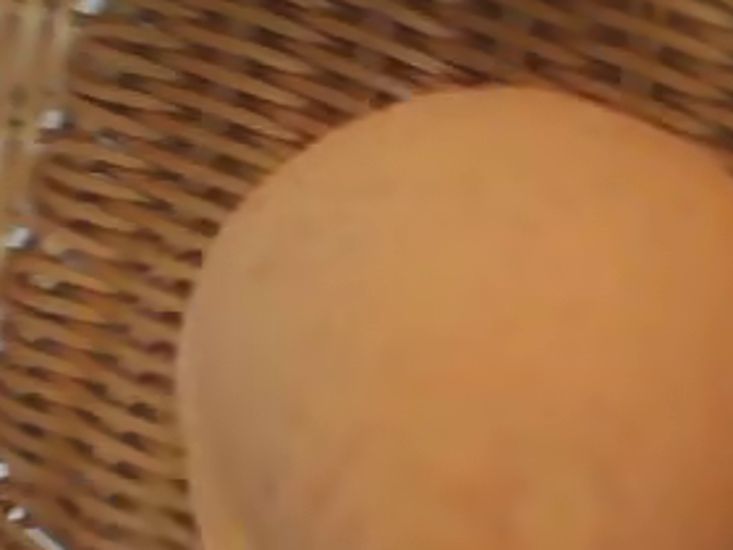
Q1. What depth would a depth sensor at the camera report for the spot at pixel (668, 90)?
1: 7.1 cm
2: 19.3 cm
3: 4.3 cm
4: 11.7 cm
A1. 2

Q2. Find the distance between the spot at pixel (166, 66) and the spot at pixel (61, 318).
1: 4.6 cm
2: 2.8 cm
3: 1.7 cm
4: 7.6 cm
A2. 1

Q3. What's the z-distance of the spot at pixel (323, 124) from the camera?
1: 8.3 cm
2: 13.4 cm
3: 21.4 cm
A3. 3

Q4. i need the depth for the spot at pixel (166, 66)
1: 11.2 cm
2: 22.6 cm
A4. 2

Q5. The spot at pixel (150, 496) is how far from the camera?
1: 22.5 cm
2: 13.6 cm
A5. 1

